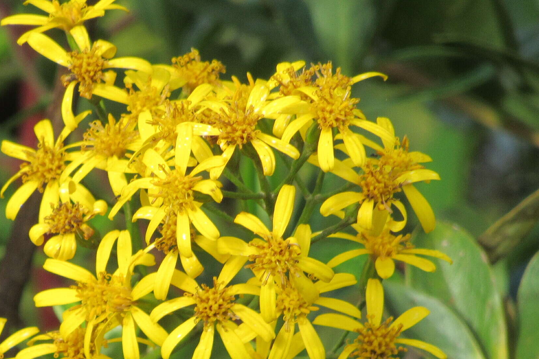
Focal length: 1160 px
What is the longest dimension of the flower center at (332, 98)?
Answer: Approximately 1.0 centimetres
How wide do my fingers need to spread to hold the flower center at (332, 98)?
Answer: Approximately 0.7 centimetres
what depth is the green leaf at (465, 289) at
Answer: Approximately 22.8 centimetres
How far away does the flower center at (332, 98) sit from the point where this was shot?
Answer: Approximately 18.2 centimetres
